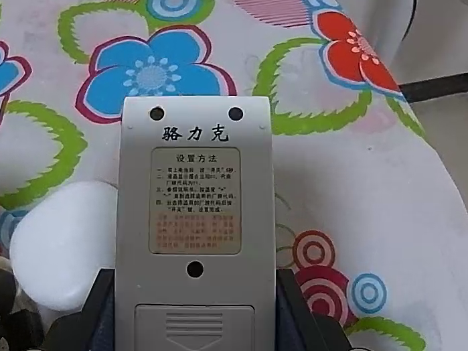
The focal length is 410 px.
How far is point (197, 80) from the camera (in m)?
0.208
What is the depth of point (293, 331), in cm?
9.0
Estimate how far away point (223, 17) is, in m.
0.232
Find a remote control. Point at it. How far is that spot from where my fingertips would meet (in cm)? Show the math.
Where the fingertips would meet: at (199, 290), depth ≈ 12.9 cm
Remote control: at (196, 288), depth ≈ 10.6 cm
Forward = object depth − fingertip depth = 10.6 − 12.9 = -2.3 cm
Right of the fingertips ≈ -0.1 cm
Down from the fingertips ≈ -0.7 cm
Total distance = √(forward² + right² + down²) = √((-2.3)² + (-0.1)² + (-0.7)²) = 2.4 cm
